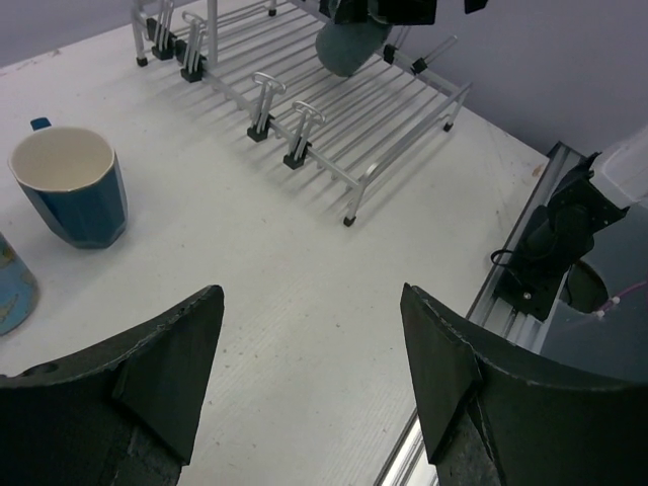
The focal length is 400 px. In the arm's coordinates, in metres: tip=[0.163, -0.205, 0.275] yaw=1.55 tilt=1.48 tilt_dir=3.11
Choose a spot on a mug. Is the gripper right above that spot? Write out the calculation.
Mug: pixel (64, 166)
Where the gripper would land: (262, 443)
Gap right in the picture ≈ -0.203 m
Gap up in the picture ≈ 0.197 m
Picture right, in the arm's axes = (cos(yaw), sin(yaw)) = (cos(1.55), sin(1.55)) = (0.021, 1.000)
Picture up, in the arm's axes = (-sin(yaw), cos(yaw)) = (-1.000, 0.021)
Move = gap right × picture right + gap up × picture up = -0.203 × (0.021, 1.000) + 0.197 × (-1.000, 0.021) = (-0.201, -0.199) m
Goal = tip + move = (0.163, -0.205) + (-0.201, -0.199) = (-0.038, -0.404) m
Length of the move = √((-0.201)² + (-0.199)²) = 0.283 m
Lined up (within 0.02 m)? 0.283 ≥ 0.02, so no
